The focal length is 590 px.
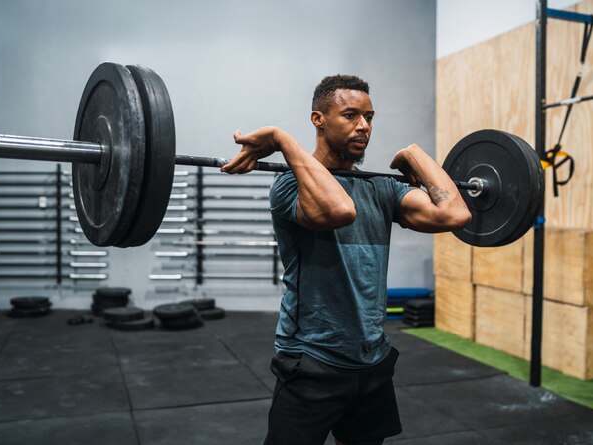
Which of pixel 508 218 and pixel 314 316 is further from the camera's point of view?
pixel 508 218

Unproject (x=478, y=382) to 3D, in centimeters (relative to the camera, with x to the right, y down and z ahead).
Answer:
(104, 92, 340)

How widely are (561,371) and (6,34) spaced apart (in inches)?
209

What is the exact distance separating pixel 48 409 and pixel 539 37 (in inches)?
123

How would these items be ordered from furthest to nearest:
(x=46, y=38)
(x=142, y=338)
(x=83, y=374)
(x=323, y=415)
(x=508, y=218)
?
(x=46, y=38)
(x=142, y=338)
(x=83, y=374)
(x=508, y=218)
(x=323, y=415)

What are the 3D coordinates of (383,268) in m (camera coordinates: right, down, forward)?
(0.21, 0.11, 1.44)

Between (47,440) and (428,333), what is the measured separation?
302 centimetres

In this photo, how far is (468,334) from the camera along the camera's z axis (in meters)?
4.41

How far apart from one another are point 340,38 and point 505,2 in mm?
1788

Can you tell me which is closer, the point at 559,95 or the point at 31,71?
the point at 559,95

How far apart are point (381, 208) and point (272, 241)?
4.15m

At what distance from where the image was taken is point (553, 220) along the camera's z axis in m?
3.91

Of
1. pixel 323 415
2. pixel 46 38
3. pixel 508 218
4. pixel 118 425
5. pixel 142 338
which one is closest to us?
pixel 323 415

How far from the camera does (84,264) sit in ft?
17.8

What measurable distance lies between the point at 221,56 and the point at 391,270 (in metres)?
2.64

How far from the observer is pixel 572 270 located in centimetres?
343

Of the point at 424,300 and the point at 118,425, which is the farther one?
the point at 424,300

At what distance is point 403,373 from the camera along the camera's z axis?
357 cm

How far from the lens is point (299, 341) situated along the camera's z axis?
4.55ft

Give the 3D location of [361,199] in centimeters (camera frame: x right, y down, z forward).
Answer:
(16, -6, 145)

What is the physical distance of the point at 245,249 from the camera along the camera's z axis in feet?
18.6

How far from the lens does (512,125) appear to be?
4197mm

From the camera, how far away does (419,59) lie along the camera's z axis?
233 inches
